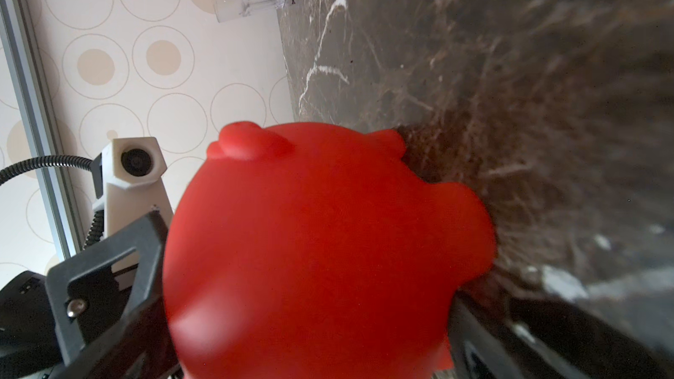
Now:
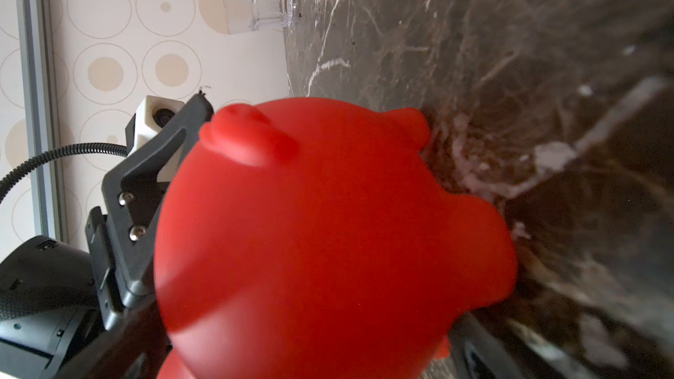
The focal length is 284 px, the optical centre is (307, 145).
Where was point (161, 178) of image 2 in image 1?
hidden
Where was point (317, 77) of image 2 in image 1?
[314, 76]
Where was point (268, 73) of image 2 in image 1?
[264, 53]
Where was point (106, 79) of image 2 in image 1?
[97, 72]
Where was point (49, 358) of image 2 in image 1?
out of view
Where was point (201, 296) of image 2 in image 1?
moved
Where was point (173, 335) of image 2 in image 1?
on the gripper
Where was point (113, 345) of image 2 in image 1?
on the gripper
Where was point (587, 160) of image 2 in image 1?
[599, 308]
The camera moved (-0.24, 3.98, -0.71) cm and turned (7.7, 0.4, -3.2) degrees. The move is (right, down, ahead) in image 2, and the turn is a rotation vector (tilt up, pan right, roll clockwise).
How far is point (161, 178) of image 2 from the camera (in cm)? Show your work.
In image 1: hidden, so can't triangulate
Depth by eye ≈ 15.8 cm
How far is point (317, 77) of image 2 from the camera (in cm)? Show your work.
In image 1: (314, 76)
Lens distortion: small
With the camera's turn undone = (314, 76) rotated by (-7.7, -0.4, 3.2) degrees = (315, 116)
Disparity in y = 116 − 77 = 39 px
Pixels from centre = 116 − 145 = -29 px
Depth = (focal length × move down − pixels from centre × move ahead) / disparity = (284 × 3.98 − (-29) × (-0.71)) / 39 = (1130.32 − 20.59) / 39 = 1109.73 / 39 = 28.5 cm
